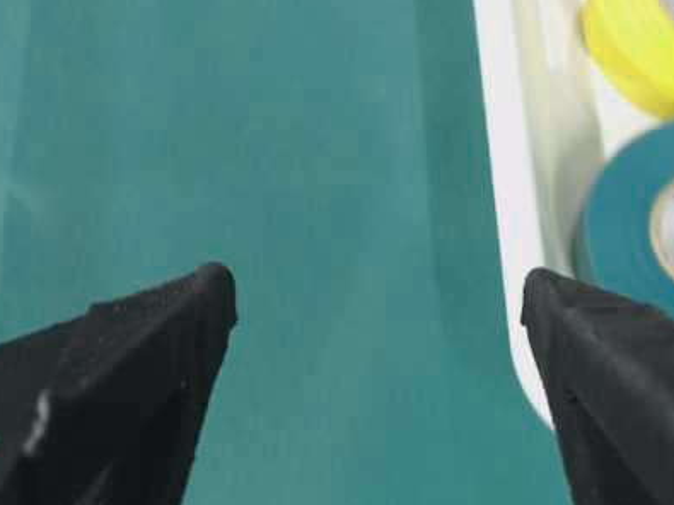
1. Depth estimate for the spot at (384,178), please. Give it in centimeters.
32.3 cm
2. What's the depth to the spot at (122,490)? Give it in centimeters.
12.5 cm
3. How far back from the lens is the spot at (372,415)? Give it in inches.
11.7 in
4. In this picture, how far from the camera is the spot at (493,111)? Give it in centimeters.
28.6 cm
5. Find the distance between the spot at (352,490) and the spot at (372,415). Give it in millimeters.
21 mm
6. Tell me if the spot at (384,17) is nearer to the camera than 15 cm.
nope
